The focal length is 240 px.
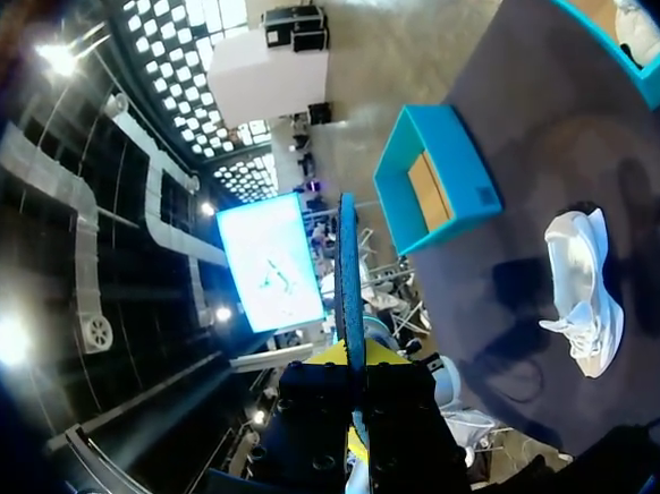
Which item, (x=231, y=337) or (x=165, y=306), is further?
(x=231, y=337)

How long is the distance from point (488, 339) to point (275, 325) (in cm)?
167.4

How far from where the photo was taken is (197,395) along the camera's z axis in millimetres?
4512

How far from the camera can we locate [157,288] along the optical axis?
456.2cm

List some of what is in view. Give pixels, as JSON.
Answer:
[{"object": "insole", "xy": [349, 290]}]

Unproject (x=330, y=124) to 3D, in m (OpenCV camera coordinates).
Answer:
(-0.055, -3.061, 5.405)

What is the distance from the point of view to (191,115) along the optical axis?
5.14m

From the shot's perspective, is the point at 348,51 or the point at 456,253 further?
the point at 348,51

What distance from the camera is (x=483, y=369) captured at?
22.29 inches

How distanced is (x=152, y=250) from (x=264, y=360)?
4206 millimetres

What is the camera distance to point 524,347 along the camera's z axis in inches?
15.32

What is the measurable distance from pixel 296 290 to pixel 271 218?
23.46 inches

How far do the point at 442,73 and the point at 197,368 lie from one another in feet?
23.52

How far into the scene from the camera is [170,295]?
4.94 m

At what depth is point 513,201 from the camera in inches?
14.96

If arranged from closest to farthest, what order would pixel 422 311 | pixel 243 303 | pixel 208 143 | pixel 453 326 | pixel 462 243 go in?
pixel 462 243 → pixel 453 326 → pixel 243 303 → pixel 422 311 → pixel 208 143

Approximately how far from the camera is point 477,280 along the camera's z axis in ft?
1.84

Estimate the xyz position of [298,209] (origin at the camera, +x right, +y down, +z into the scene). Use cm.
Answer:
(-23.0, -27.7, 172.6)
